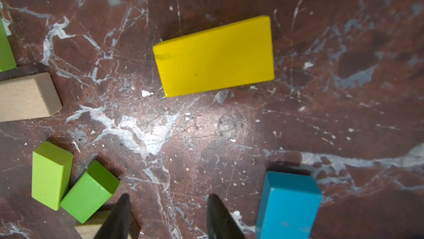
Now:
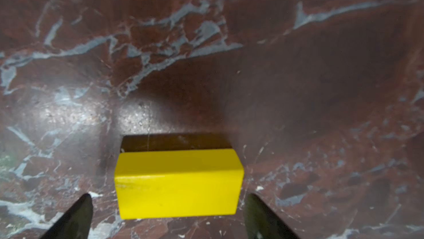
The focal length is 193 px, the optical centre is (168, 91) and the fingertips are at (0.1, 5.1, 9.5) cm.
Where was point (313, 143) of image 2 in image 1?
out of view
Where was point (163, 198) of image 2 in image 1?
[197, 67]
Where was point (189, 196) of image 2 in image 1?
[220, 61]
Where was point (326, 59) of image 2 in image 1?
out of view
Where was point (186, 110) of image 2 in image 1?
out of view
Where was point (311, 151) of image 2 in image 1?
out of view
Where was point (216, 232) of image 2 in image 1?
[269, 134]
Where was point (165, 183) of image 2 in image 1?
[195, 46]
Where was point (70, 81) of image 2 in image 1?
out of view
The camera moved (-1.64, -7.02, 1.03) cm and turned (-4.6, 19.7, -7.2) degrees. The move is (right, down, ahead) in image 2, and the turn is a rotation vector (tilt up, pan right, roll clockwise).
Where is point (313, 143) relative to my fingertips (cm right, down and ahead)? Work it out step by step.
Same point in image 1: out of view, so can't triangulate
Depth: about 10.4 cm
Right of the camera: about 7.8 cm
Down from the camera: about 2.6 cm
Offset = (right, down, depth) - fingertips = (7.8, 2.6, 10.4) - (0.1, 5.1, 9.5) = (7.7, -2.5, 0.9) cm
Would the fingertips close on that exact spot? no
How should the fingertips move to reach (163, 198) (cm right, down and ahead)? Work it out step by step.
Same point in image 1: (197, 67)
Lens distortion: small
With the camera's turn undone = (197, 67) rotated by (4.6, -19.7, 7.2) degrees = (134, 50)
Disparity in y = 50 - 198 = -148 px
Pixels from centre = 50 - 91 = -41 px
Depth = (focal length * move down - pixels from centre * move ahead) / disparity = (193 * (-7.02) - (-41) * 1.03) / (-148) = (-1354.86 - (-42.23)) / (-148) = -1312.63 / (-148) = 8.9 cm
Right of the camera: about -0.2 cm
Down from the camera: about 4.6 cm
Offset = (right, down, depth) - fingertips = (-0.2, 4.6, 8.9) - (0.1, 5.1, 9.5) = (-0.3, -0.5, -0.6) cm
Would the fingertips close on that exact spot? yes
